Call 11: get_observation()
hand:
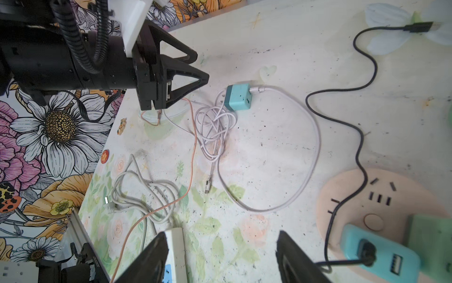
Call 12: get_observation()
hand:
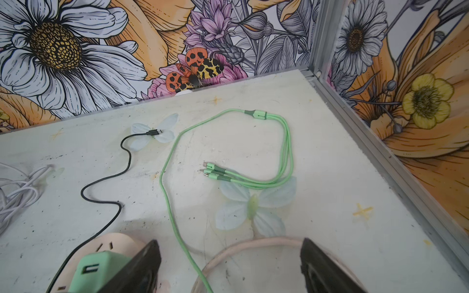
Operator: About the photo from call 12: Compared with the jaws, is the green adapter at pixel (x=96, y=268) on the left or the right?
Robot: Left
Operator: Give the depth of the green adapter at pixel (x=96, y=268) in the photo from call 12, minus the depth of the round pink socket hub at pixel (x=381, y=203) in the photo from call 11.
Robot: -3.0 centimetres
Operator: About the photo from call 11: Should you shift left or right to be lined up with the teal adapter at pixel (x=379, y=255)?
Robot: Right
